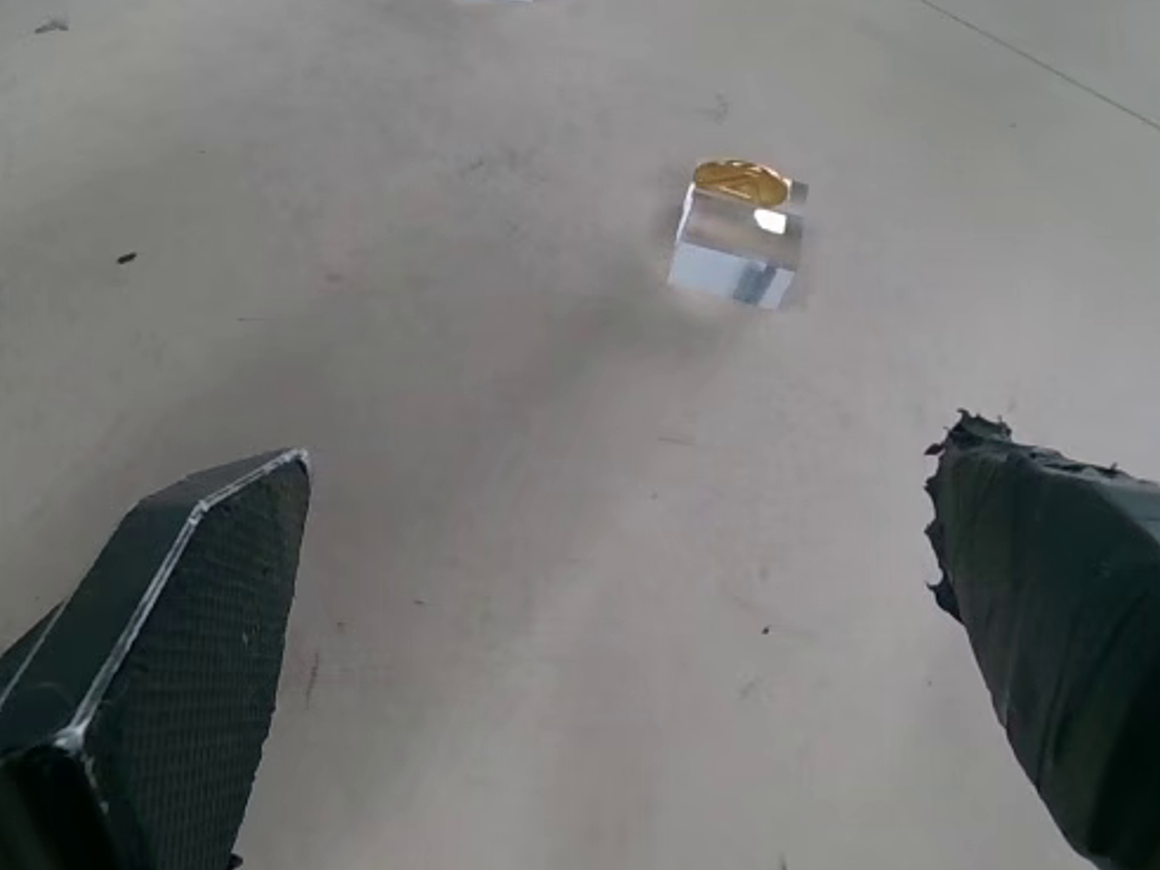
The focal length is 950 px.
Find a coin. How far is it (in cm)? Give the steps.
Pixel: (746, 182)
Edge pixels: (698, 166), (788, 195)
Size in pixels = √((788 - 698)² + (195 - 166)²) = 95 px
True size ≈ 2.5 cm
Distance from the camera = focal length · true size / size in pixels = 950 · 2.5 / 95 = 25.0 cm
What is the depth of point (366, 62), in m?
0.268
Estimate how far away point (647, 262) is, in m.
0.244
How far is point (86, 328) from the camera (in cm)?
21.3
